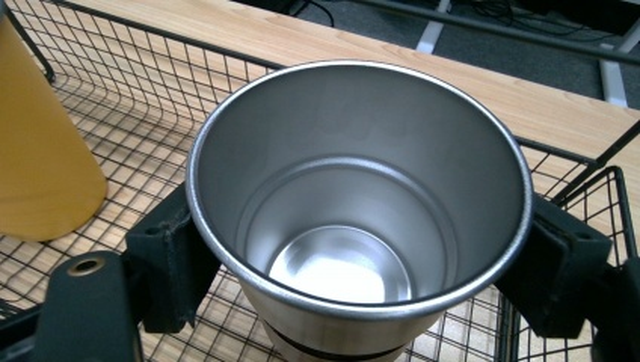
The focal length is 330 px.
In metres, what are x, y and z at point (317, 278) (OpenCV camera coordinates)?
(-0.001, 0.034, 0.114)

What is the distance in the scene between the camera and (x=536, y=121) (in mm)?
263

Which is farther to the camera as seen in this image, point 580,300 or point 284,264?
point 284,264

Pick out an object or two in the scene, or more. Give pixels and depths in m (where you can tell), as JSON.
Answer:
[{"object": "steel cup", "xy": [355, 219]}, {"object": "orange-yellow cup", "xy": [36, 168], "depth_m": 0.150}]

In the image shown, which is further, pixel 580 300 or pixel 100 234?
pixel 100 234

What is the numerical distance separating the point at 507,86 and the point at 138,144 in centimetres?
30.4

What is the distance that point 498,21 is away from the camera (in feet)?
5.05

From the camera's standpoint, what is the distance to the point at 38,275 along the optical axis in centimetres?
17.6

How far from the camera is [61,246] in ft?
0.61

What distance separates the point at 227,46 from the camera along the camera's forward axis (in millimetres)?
301

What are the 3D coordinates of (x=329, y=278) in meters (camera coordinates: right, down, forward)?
(0.004, 0.034, 0.114)

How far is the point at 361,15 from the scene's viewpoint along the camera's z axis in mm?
1521

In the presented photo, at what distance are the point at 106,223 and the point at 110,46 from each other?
0.19m

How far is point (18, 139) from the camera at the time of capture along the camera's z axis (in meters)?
0.14

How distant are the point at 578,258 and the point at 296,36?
30.3 cm

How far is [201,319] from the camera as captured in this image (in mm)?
167

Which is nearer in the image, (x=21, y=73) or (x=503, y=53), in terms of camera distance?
(x=21, y=73)

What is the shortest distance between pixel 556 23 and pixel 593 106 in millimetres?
1712
